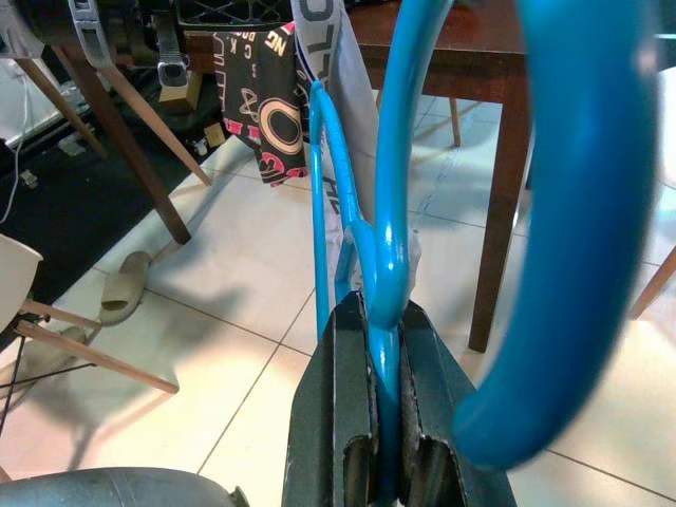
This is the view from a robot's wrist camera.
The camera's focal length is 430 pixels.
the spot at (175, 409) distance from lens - 0.951 meters
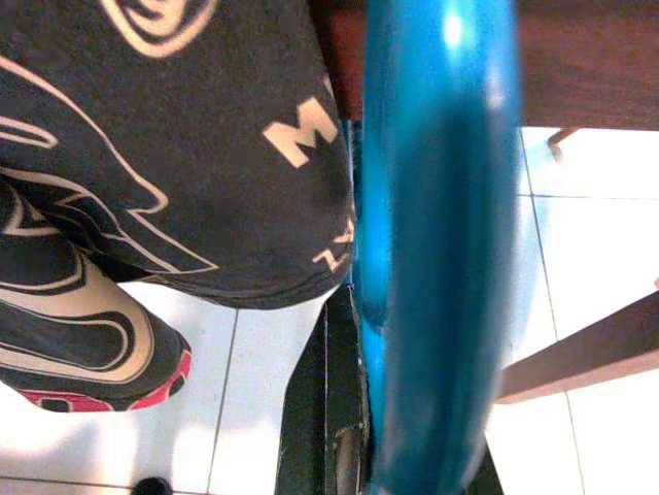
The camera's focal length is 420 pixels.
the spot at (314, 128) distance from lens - 0.092 meters
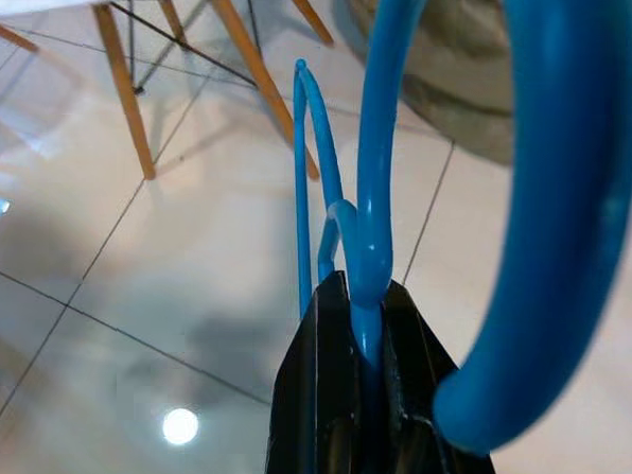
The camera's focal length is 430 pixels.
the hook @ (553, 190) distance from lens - 0.044 meters
